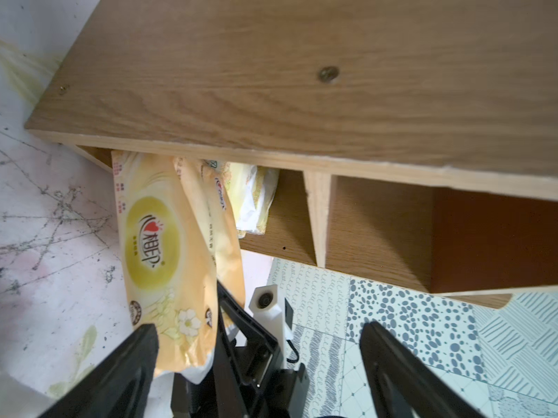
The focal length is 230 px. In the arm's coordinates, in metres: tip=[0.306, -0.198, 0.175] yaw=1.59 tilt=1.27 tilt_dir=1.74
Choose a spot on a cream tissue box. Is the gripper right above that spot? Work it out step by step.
Cream tissue box: at (160, 253)
Where the gripper would land: (9, 268)
Gap right in the picture ≈ 0.020 m
Gap up in the picture ≈ 0.016 m
Picture right, in the arm's axes = (cos(yaw), sin(yaw)) = (cos(1.59), sin(1.59)) = (-0.019, 1.000)
Picture up, in the arm's axes = (-sin(yaw), cos(yaw)) = (-1.000, -0.019)
Move = gap right * picture right + gap up * picture up = 0.020 * (-0.019, 1.000) + 0.016 * (-1.000, -0.019) = (-0.016, 0.020) m
Target = tip + move = (0.306, -0.198) + (-0.016, 0.020) = (0.290, -0.178) m
Length of the move = sqrt((-0.016)^2 + 0.020^2) = 0.026 m
Lined up (within 0.02 m)? 0.026 >= 0.02, so no
